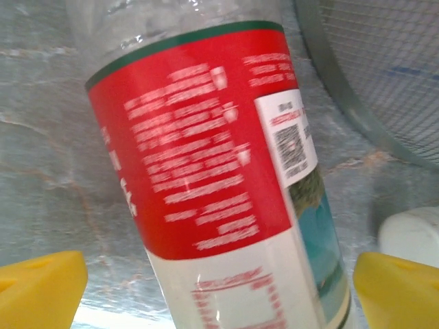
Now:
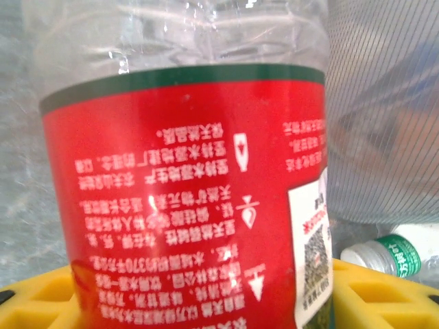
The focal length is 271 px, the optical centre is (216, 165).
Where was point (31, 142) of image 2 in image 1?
out of view
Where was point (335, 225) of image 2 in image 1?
[386, 161]
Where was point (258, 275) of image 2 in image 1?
moved
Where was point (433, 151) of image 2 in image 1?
out of view
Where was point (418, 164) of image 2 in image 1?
out of view
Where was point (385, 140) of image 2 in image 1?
out of view
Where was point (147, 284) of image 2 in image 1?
moved
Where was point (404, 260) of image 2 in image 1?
out of view
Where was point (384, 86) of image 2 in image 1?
out of view
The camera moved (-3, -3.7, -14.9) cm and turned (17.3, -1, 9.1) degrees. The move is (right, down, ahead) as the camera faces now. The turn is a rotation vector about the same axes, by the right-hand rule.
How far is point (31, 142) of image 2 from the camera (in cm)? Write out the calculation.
Same point in image 1: out of view, so can't triangulate
Depth by eye ≈ 25.2 cm
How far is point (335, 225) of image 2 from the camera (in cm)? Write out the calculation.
Same point in image 1: (386, 161)
Lens distortion: small
Without the rotation = (386, 161) rotated by (-17.3, 1, -9.1) degrees = (401, 216)
Shift in x = 401 − 335 = 66 px
Pixels from centre = 401 − 216 = 185 px
Depth = (focal length × move right − pixels from centre × move ahead) ÷ shift = (271 × (-3) − 185 × (-14.9)) ÷ 66 = (-813 − (-2756.5)) ÷ 66 = 1943.5 ÷ 66 = 29.4 cm
